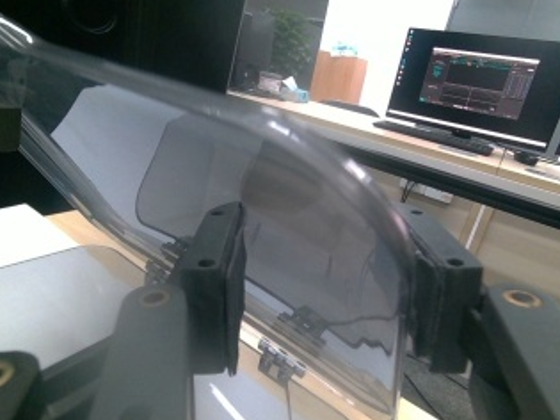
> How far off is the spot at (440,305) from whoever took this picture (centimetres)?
7.3 cm
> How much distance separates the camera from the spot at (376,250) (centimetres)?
8.2 cm
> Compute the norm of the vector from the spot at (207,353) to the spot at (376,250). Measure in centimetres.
4.0 cm
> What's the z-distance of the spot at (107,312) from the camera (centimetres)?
30.7 cm
